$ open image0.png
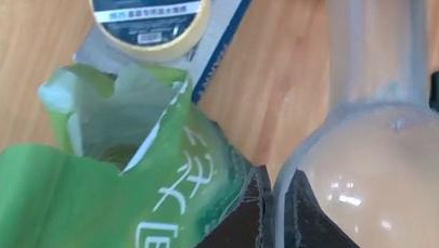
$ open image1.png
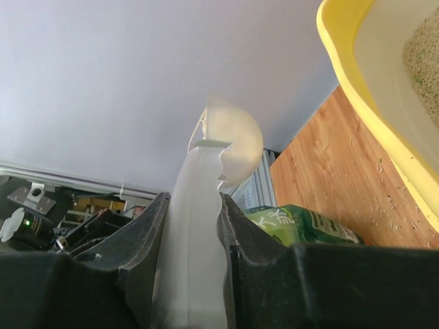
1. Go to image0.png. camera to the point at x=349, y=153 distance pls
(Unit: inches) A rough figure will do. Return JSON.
{"answer_in": 5}
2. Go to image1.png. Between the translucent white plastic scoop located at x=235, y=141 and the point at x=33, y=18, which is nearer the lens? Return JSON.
{"answer": "translucent white plastic scoop located at x=235, y=141"}
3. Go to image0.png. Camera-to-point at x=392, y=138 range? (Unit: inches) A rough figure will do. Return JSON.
{"answer_in": 5}
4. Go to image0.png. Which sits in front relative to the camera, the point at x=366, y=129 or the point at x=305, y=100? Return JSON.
{"answer": "point at x=366, y=129"}
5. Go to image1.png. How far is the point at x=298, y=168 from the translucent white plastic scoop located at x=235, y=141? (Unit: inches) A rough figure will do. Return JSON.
{"answer_in": 19}
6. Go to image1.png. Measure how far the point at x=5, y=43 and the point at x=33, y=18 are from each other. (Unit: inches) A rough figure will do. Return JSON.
{"answer_in": 4}
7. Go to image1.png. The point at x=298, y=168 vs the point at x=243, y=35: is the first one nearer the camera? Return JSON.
{"answer": false}
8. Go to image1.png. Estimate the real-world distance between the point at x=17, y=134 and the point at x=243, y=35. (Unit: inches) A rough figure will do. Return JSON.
{"answer_in": 24}
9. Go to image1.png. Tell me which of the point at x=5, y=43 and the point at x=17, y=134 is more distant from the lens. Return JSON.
{"answer": "point at x=17, y=134"}
